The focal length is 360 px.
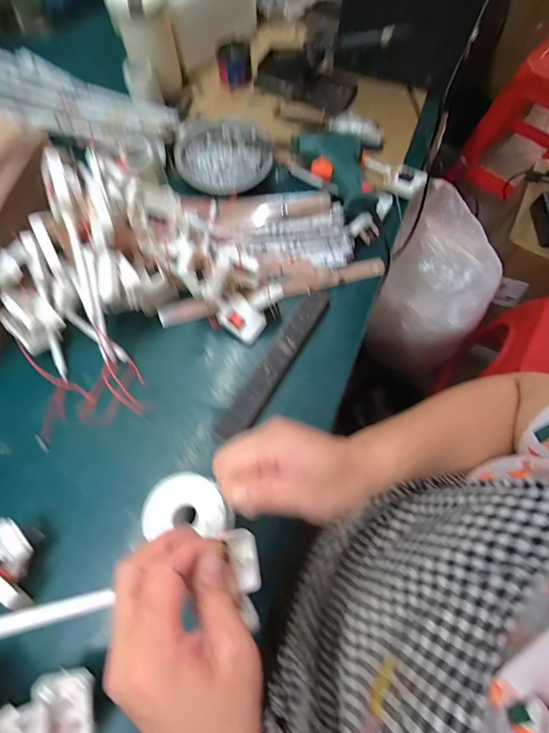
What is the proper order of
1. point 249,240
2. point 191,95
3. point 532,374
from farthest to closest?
point 191,95 → point 249,240 → point 532,374

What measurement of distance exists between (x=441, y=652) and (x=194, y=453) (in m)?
0.257

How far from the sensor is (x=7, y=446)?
1.226 feet

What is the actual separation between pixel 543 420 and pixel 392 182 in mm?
357

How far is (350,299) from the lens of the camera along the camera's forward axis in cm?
44.6

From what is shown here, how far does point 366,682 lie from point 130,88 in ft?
2.338

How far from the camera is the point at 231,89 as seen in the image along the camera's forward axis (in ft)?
1.790

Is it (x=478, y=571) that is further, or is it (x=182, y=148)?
(x=182, y=148)

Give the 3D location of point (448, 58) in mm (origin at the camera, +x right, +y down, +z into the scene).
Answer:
(236, -418, 483)

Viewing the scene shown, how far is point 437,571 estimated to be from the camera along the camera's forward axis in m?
0.246

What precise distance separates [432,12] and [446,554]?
0.636 meters

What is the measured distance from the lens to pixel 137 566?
0.676 feet

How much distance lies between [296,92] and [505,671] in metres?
0.665

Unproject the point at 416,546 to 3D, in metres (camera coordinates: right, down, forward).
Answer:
(0.110, 0.139, 0.275)

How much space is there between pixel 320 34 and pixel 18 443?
64.1 cm

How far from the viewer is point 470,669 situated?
0.191m

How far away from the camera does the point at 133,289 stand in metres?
0.366

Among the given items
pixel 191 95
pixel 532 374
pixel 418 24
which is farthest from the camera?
pixel 191 95

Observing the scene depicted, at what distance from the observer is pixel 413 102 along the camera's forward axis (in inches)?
19.66

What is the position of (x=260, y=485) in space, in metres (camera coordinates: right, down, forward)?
(-0.009, 0.077, 0.231)

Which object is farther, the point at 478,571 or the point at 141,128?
the point at 141,128

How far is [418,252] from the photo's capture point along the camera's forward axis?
0.673 meters
